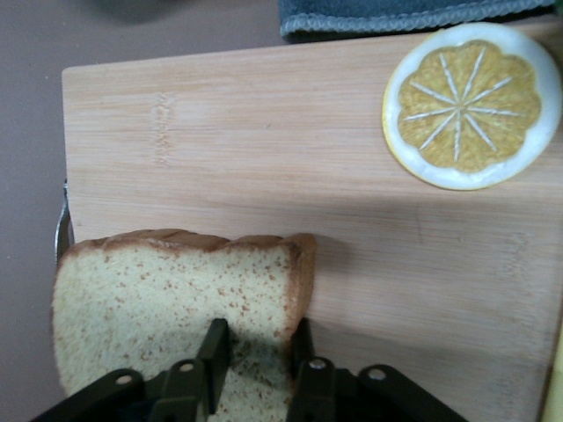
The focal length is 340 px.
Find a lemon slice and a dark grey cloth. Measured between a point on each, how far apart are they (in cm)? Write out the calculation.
Lemon slice: pixel (471, 100), depth ≈ 12.2 cm
Dark grey cloth: pixel (337, 17), depth ≈ 14.1 cm
Gap in the image plane ≈ 6.1 cm
Depth gap = 14.1 - 12.2 = 1.9 cm
Straight-line distance = sqrt(gap in the image plane^2 + depth gap^2) = sqrt(6.1^2 + 1.9^2) = 6.4 cm
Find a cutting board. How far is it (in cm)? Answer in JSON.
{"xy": [233, 144], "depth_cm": 15.9}
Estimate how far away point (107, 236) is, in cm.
17.7
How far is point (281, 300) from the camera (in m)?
0.139
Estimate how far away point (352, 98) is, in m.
0.139
